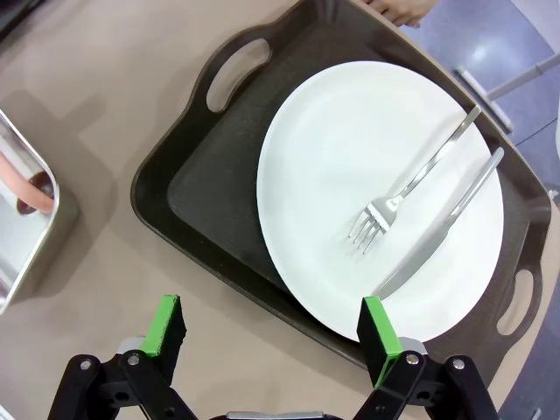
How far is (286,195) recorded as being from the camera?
24.0 cm

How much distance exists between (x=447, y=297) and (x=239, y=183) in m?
0.21

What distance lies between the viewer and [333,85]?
256mm

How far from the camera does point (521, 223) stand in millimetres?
314

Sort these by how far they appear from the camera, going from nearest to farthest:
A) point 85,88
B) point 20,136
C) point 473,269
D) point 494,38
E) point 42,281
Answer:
1. point 20,136
2. point 42,281
3. point 85,88
4. point 473,269
5. point 494,38

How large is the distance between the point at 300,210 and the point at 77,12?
320mm

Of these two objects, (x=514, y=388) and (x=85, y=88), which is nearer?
(x=85, y=88)

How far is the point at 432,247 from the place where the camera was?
265 mm

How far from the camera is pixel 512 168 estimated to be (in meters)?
0.30

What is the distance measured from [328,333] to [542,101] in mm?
2164

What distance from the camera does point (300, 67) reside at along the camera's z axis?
27.4 centimetres

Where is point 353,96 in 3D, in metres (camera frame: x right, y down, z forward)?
(0.063, -0.105, 0.262)

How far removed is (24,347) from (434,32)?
189.9 cm

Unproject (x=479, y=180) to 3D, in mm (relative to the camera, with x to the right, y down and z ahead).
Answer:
(200, -35, 277)

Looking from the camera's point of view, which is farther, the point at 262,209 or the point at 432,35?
the point at 432,35

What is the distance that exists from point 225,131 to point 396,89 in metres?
0.17

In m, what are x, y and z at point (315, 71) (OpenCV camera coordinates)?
(0.032, -0.136, 0.277)

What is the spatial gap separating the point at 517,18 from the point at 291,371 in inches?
110.99

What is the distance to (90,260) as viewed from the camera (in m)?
0.23

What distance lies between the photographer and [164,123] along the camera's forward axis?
24.9 cm

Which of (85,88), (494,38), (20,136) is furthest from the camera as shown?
(494,38)

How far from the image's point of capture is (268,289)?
0.24 meters

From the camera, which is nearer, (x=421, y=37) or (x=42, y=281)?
(x=42, y=281)
